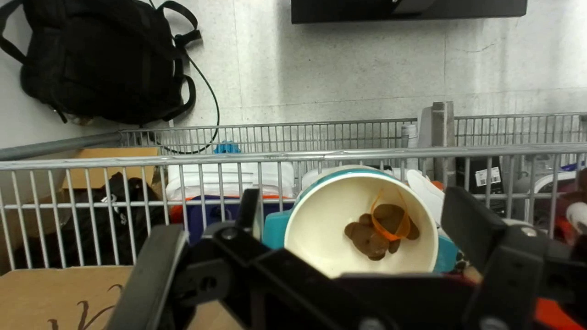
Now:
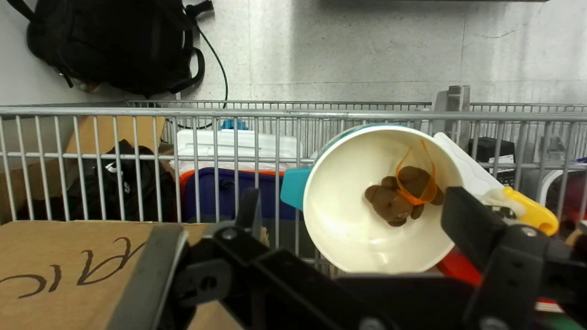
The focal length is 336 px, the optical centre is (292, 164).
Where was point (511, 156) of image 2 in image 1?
[496, 169]
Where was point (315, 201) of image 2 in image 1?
[298, 239]
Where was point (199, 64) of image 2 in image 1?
[190, 90]
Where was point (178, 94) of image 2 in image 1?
[171, 121]
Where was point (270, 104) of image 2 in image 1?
[261, 127]
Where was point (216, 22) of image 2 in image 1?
[205, 49]
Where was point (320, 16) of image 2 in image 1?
[305, 39]
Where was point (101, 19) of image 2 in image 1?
[92, 58]
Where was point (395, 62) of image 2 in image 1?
[380, 80]
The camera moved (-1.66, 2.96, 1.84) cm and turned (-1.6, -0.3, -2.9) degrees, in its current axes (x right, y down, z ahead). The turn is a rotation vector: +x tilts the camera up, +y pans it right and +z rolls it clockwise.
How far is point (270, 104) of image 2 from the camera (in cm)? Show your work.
In image 1: (261, 127)
Lens distortion: small
With the camera's turn undone = (261, 127) rotated by (1.6, 0.3, 2.9) degrees = (265, 116)
Shift in y = 116 - 104 = 12 px
Pixels from centre = 116 - 164 = -48 px
Depth = (focal length * move down - pixels from centre * move ahead) / shift = (336 * 2.96 - (-48) * 1.84) / 12 = (994.56 - (-88.32)) / 12 = 1082.88 / 12 = 90.2 cm
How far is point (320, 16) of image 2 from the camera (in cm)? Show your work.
In image 1: (305, 39)
Lens distortion: small
With the camera's turn undone = (305, 39) rotated by (1.6, 0.3, 2.9) degrees = (314, 29)
Shift in y = 29 - 16 = 13 px
Pixels from centre = 29 - 164 = -135 px
Depth = (focal length * move down - pixels from centre * move ahead) / shift = (336 * 2.96 - (-135) * 1.84) / 13 = (994.56 - (-248.4)) / 13 = 1242.96 / 13 = 95.6 cm
